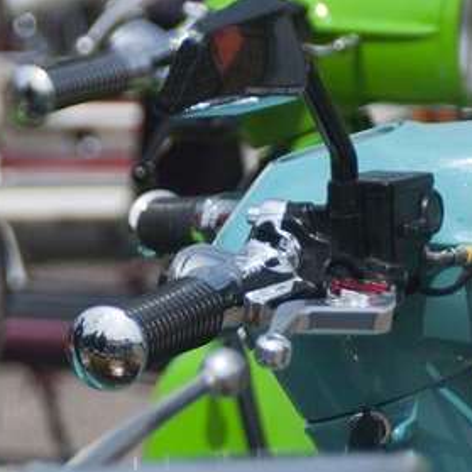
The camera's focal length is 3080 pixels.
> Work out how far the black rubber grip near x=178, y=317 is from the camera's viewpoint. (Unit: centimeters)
~169.4 cm
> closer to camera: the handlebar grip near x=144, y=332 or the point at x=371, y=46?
the handlebar grip near x=144, y=332
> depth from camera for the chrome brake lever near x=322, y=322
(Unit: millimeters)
~1742 mm
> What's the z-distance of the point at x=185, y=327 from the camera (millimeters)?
~1698 mm
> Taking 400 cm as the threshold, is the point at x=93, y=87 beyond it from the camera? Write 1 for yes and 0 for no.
0
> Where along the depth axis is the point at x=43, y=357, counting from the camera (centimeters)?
~417.5 cm
